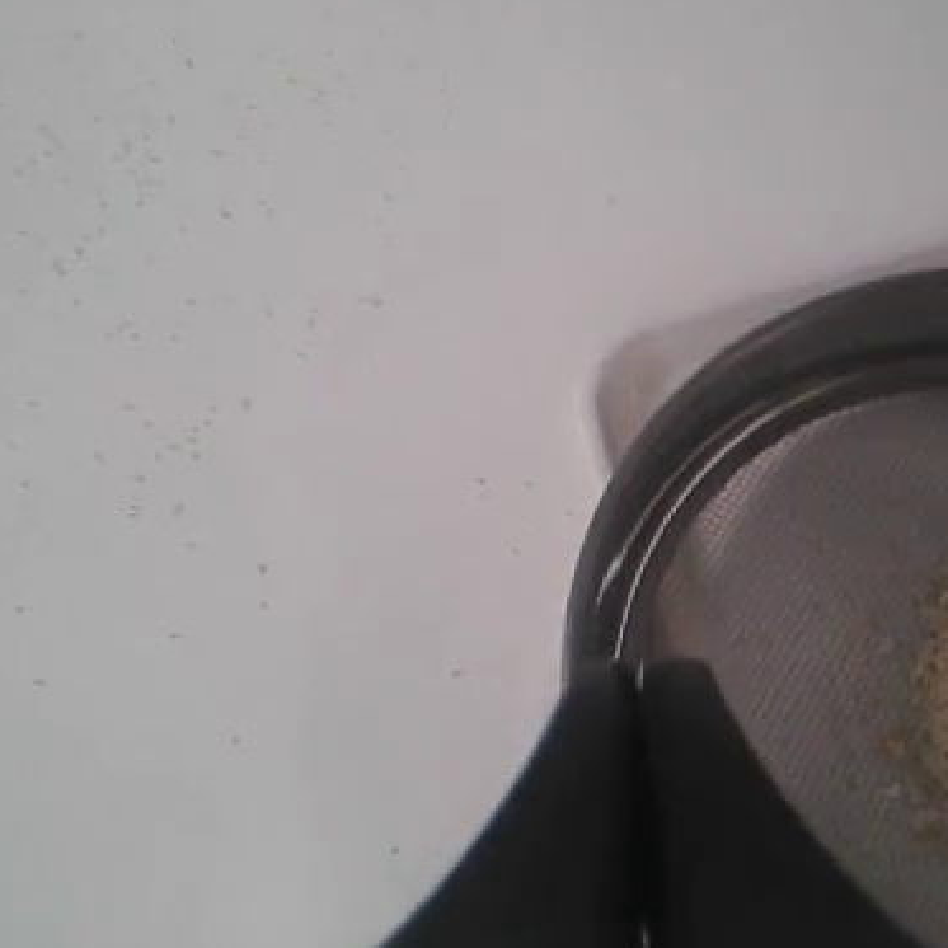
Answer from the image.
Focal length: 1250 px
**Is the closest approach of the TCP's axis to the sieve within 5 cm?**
No.

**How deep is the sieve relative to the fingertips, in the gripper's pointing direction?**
Depth-wise, along the approach, the sieve lies in front of the fingers by 22.9 cm.

